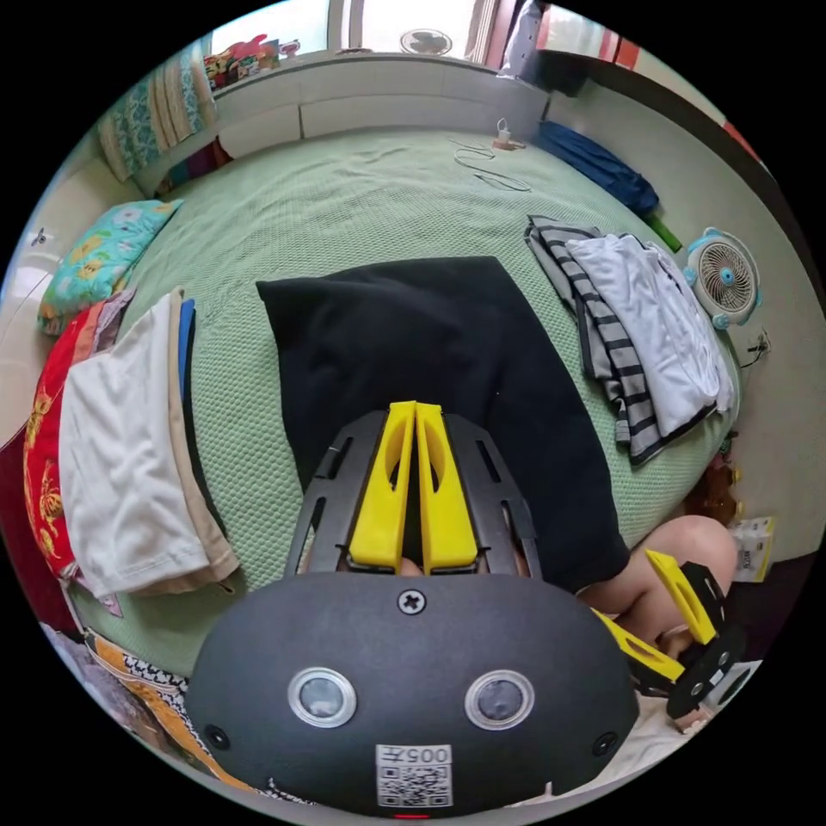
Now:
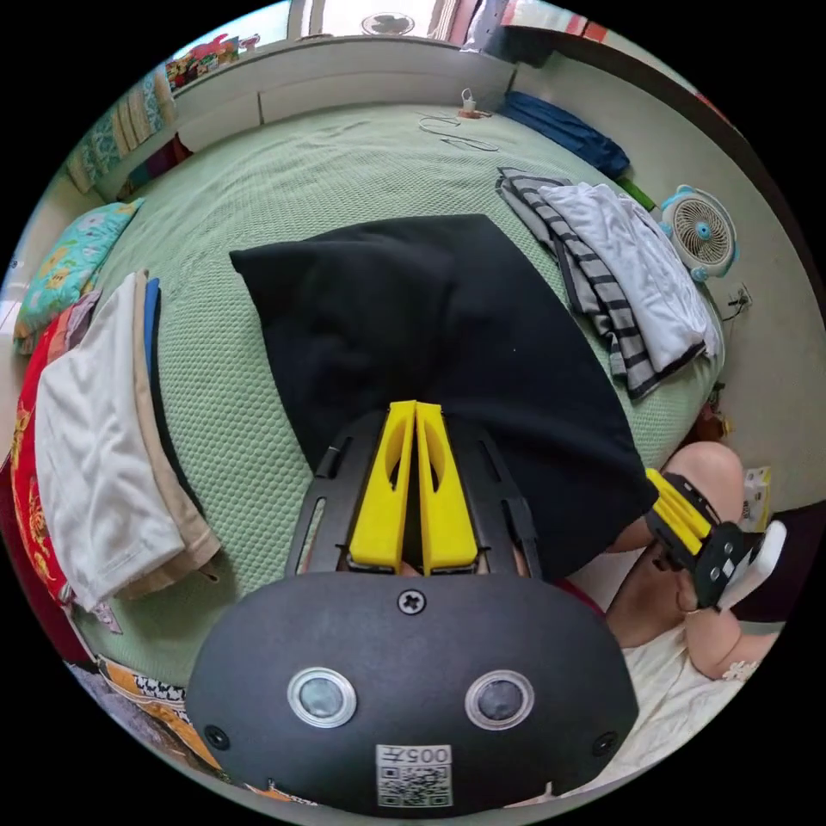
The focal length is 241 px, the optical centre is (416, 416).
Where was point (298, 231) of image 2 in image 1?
[330, 276]
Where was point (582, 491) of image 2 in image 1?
[569, 552]
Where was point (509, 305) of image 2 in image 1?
[523, 371]
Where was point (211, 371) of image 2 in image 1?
[242, 408]
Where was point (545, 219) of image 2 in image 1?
[569, 276]
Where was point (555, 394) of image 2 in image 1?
[555, 462]
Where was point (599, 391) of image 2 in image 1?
[599, 459]
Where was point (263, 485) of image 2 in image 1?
[284, 518]
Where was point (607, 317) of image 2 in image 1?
[618, 383]
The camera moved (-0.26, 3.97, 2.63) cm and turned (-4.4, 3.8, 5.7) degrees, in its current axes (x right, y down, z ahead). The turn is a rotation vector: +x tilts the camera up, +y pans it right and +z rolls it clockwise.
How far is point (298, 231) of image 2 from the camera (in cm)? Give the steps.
Same point in image 1: (330, 276)
Lens distortion: too large to triangulate
Estimated depth ≈ 23.7 cm
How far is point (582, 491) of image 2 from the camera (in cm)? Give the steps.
Same point in image 1: (569, 552)
Lens distortion: too large to triangulate
Estimated depth ≈ 20.8 cm
